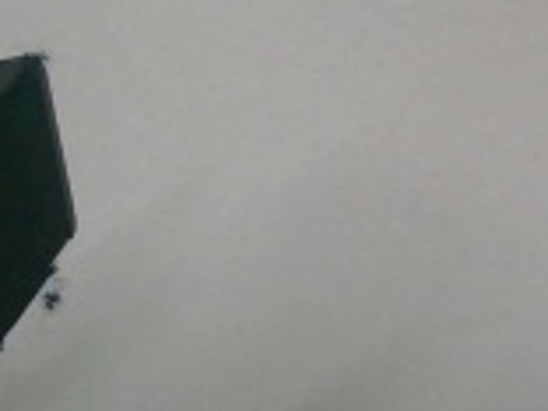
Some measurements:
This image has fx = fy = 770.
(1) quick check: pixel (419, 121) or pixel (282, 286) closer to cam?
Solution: pixel (282, 286)
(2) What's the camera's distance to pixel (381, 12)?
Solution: about 20 cm
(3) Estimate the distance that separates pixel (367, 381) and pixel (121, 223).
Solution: about 6 cm
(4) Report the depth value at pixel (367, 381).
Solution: about 13 cm
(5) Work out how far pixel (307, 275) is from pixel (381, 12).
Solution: about 8 cm
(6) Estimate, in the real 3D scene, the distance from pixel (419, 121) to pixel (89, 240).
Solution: about 7 cm
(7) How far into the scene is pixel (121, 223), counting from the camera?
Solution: about 16 cm
